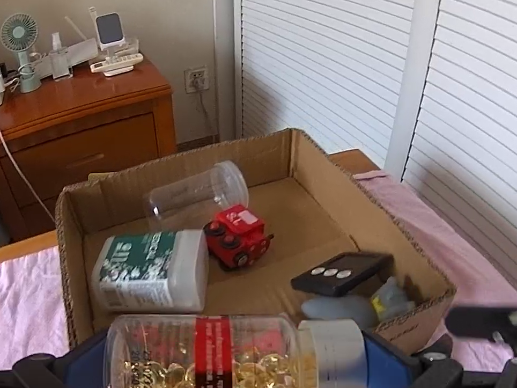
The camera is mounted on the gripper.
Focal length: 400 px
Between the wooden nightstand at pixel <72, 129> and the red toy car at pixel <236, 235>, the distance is 64cm.
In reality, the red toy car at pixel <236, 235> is 5cm wide.
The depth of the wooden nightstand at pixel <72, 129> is 80cm.
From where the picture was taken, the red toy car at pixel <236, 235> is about 34cm away.
